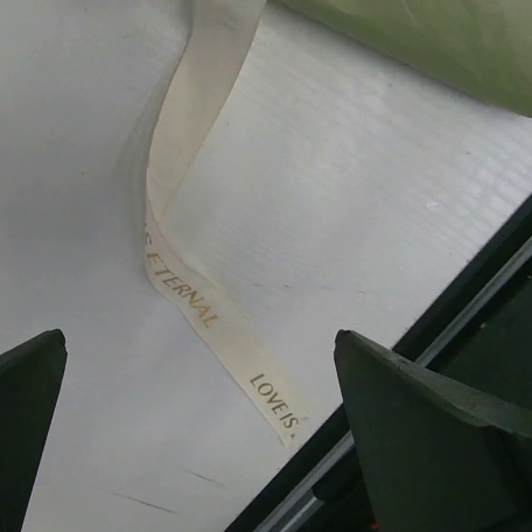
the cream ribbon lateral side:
right
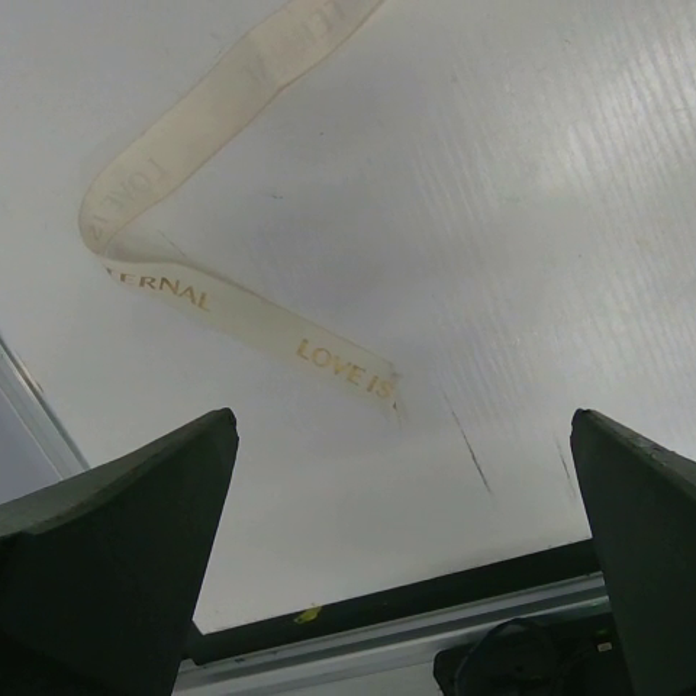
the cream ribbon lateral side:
left
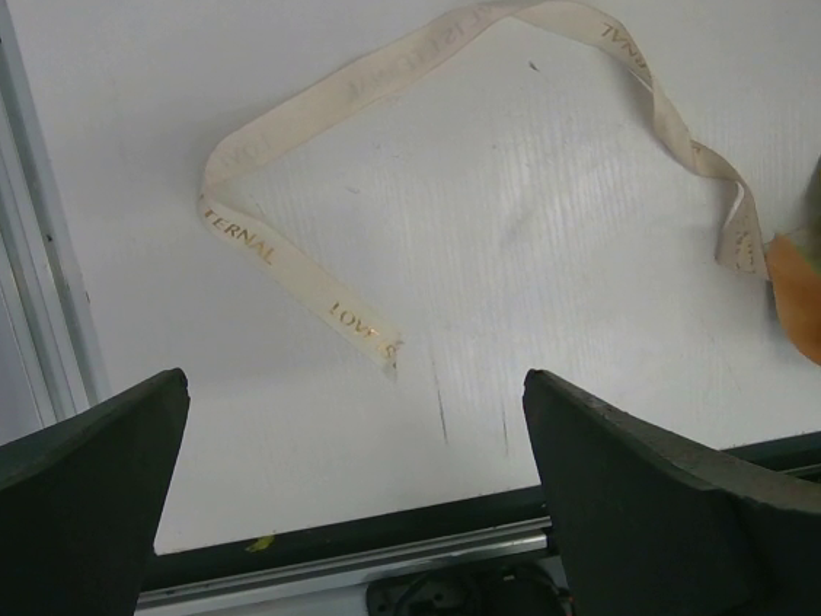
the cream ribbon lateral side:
right
